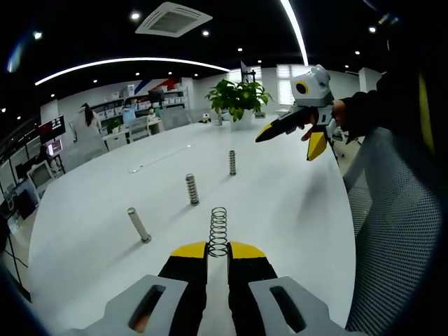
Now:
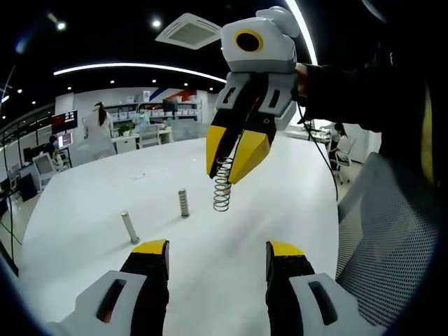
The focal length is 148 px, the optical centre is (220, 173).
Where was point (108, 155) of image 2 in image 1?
[100, 154]
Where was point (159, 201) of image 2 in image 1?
[163, 192]
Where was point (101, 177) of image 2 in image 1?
[97, 177]
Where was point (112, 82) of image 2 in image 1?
[95, 81]
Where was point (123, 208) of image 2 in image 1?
[128, 205]
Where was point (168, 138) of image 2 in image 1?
[158, 128]
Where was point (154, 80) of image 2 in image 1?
[137, 73]
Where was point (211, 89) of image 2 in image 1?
[195, 75]
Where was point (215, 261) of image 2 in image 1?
hidden
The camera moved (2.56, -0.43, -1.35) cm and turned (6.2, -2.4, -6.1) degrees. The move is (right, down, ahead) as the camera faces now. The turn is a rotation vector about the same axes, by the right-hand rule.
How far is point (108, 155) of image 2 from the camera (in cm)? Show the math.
In image 1: (100, 154)
Lens distortion: too large to triangulate
Depth ~ 100.0 cm
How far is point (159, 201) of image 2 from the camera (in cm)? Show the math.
In image 1: (163, 192)
Lens distortion: too large to triangulate
Depth ~ 32.1 cm
